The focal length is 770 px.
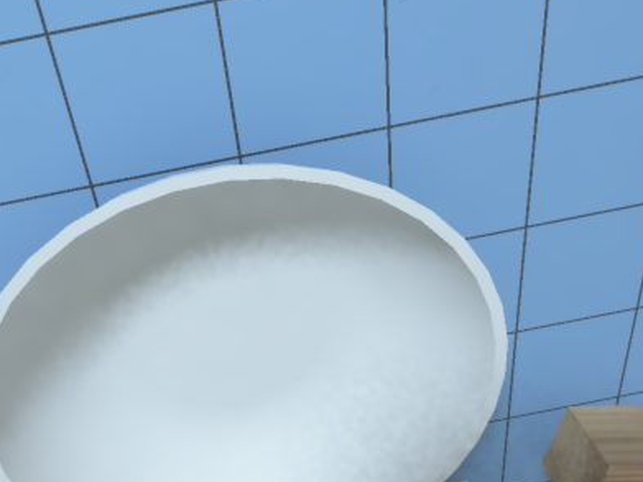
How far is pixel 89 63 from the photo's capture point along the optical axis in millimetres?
170

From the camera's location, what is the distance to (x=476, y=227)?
0.711ft

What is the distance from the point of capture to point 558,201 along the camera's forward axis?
0.715 feet

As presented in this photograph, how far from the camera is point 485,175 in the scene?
20.8 cm

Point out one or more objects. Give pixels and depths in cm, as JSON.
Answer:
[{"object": "block", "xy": [614, 464], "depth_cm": 24.1}, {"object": "bowl", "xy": [237, 369], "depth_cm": 21.9}]

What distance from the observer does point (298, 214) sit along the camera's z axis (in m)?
0.192

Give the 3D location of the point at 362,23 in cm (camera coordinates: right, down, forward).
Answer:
(0.9, -4.8, 18.0)

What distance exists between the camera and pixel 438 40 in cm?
18.7

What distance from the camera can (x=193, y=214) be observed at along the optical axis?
18.6 cm

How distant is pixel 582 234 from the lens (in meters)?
0.226
